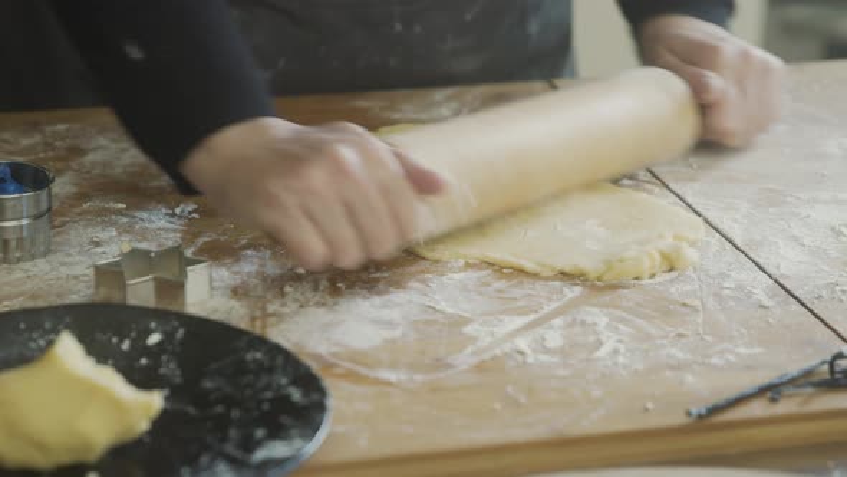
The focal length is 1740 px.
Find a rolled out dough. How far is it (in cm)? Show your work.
Position in the image: (577, 236)
Endpoints: (414, 247), (698, 239)
Size in pixels = sqrt((698 - 414)^2 + (247 - 239)^2) = 284 px
True size: about 21.1 cm
Depth = focal length * true size / size in pixels = 1740 * 21.1 / 284 = 129.3 cm
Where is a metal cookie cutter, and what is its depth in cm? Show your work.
Position in the image: (154, 279)
Endpoints: (95, 279), (210, 279)
Size in pixels = 210 - 95 = 115 px
True size: about 7.8 cm
Depth = focal length * true size / size in pixels = 1740 * 7.8 / 115 = 118.0 cm
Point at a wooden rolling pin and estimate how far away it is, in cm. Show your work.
Position in the image: (551, 145)
Endpoints: (428, 200), (695, 105)
Size in pixels = sqrt((695 - 428)^2 + (200 - 105)^2) = 283 px
True size: about 22.1 cm
Depth = focal length * true size / size in pixels = 1740 * 22.1 / 283 = 135.9 cm
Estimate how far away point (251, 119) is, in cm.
120.5
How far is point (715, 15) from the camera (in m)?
1.586
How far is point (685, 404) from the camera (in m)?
1.068
